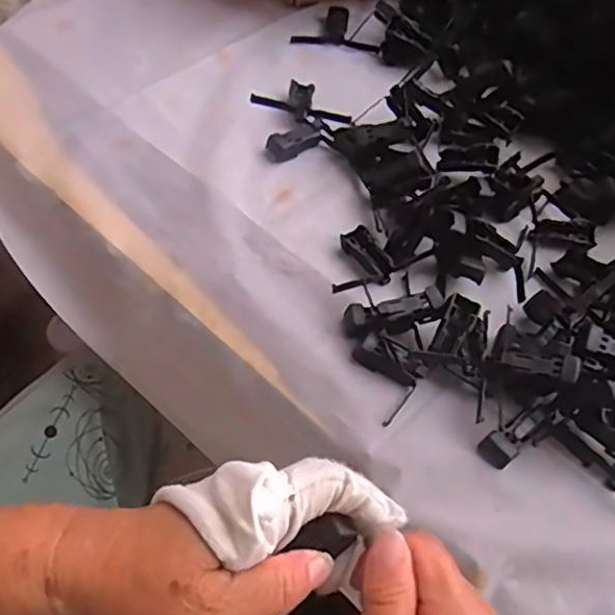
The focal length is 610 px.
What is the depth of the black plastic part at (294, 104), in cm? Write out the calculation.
Edge pixels: (251, 93), (352, 118)
Actual size ≈ 8.8 cm
Size in pixels = sqrt((352 - 251)^2 + (118 - 93)^2) = 104 px
Distance = focal length * actual size / size in pixels = 610 * 8.8 / 104 = 51.6 cm
